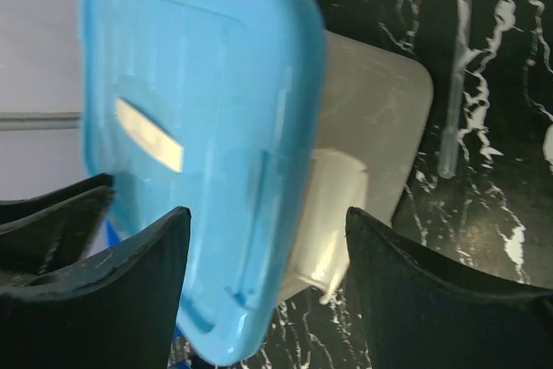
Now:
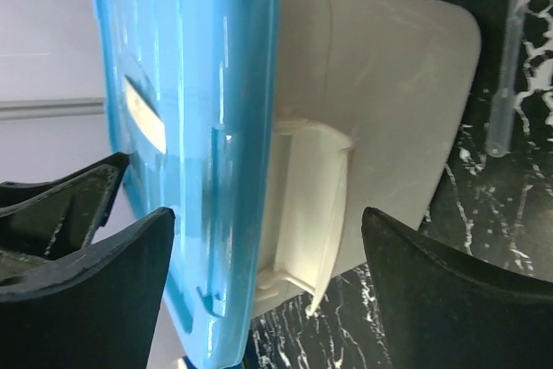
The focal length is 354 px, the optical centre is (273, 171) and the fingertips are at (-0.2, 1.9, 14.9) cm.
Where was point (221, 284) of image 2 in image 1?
[255, 280]
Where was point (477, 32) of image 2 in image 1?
[430, 83]
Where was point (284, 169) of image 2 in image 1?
[308, 185]
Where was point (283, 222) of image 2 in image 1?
[300, 229]
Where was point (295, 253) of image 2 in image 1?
[308, 255]
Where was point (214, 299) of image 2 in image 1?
[247, 295]
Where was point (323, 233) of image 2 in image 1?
[334, 237]
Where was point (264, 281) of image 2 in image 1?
[283, 279]
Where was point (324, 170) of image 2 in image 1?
[340, 186]
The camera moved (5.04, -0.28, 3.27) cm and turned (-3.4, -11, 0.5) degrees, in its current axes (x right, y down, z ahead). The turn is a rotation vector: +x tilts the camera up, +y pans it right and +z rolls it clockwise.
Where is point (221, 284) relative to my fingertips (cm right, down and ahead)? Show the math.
Match in image 1: (255, 280)
Lens distortion: small
Without the rotation = (255, 280) rotated by (3.4, 11, -0.5) degrees = (324, 258)
Parallax in x = 324 - 221 = 103 px
Pixels from centre = 324 - 273 = 51 px
Depth = (focal length * move right - pixels from centre * move ahead) / parallax = (354 * 5.04 - 51 * 3.27) / 103 = (1784.16 - 166.77) / 103 = 1617.39 / 103 = 15.7 cm
Right of the camera = (x - centre x) * depth / focal length = (221 - 273) * 15.7 / 354 = -2.3 cm
Down from the camera = (y - centre y) * depth / focal length = (284 - 171) * 15.7 / 354 = 5.0 cm
From the fingertips = (right, down, depth) - fingertips = (-2.3, 5.0, 15.7) - (-0.2, 1.9, 14.9) = (-2.1, 3.1, 0.8) cm
Between the fingers? no
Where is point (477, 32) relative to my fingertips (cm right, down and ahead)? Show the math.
Match in image 1: (430, 83)
Lens distortion: small
Without the rotation = (430, 83) rotated by (3.4, 11, -0.5) degrees = (523, 47)
Parallax in x = 523 - 477 = 46 px
Pixels from centre = 523 - 273 = 250 px
Depth = (focal length * move right - pixels from centre * move ahead) / parallax = (354 * 5.04 - 250 * 3.27) / 46 = (1784.16 - 817.5) / 46 = 966.66 / 46 = 21.0 cm
Right of the camera ≈ 12.3 cm
Down from the camera ≈ -8.3 cm
From the fingertips = (right, down, depth) - fingertips = (12.3, -8.3, 21.0) - (-0.2, 1.9, 14.9) = (12.5, -10.2, 6.1) cm
Between the fingers? no
